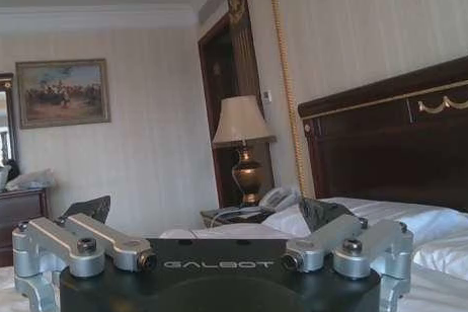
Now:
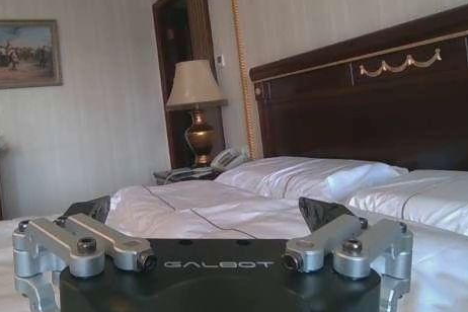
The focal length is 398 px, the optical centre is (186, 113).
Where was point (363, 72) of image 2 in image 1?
[422, 108]
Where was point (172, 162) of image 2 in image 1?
[220, 201]
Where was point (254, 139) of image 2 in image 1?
[305, 177]
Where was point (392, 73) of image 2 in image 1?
[456, 110]
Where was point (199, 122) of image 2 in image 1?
[246, 159]
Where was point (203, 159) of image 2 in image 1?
[251, 198]
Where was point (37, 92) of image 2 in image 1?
[87, 129]
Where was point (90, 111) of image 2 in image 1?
[138, 148]
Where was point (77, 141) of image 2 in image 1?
[125, 177]
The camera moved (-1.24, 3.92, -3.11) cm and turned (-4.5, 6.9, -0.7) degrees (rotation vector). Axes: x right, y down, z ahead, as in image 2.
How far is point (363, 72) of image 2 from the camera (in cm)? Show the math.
Match in image 1: (422, 108)
Lens distortion: small
With the camera's turn undone = (422, 108) rotated by (4.5, -6.9, 0.7) degrees = (362, 80)
Shift in y = 80 - 72 = 8 px, too small to triangulate
Estimated depth: about 163.4 cm
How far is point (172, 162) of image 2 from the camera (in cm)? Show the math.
Match in image 1: (220, 201)
Lens distortion: small
With the camera's turn undone = (220, 201) rotated by (4.5, -6.9, 0.7) degrees = (171, 169)
Shift in y = 169 - 162 = 7 px, too small to triangulate
Estimated depth: about 395.6 cm
